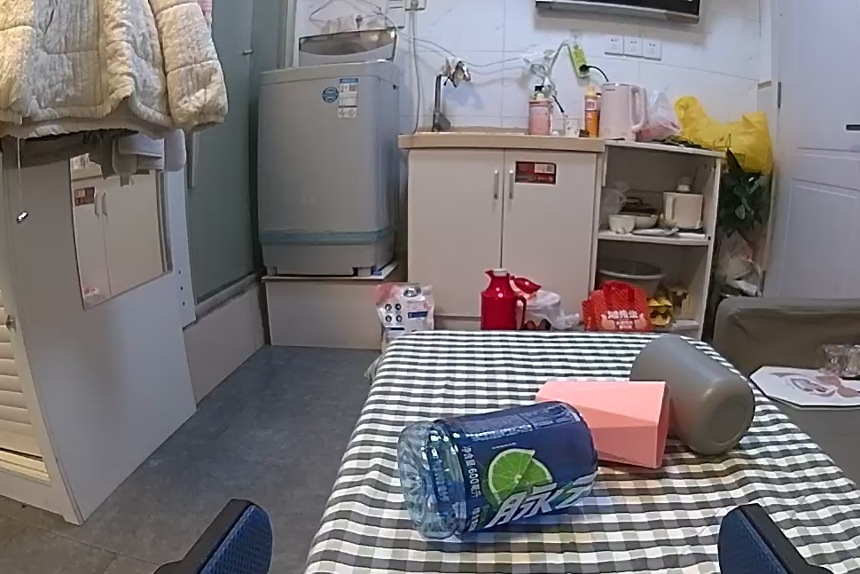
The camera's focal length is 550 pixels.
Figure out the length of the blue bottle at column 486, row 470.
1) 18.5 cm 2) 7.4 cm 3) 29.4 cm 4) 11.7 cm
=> 4
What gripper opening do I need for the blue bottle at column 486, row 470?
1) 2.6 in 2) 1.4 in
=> 1
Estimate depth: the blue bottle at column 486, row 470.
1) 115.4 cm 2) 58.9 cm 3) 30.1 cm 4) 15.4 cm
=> 3
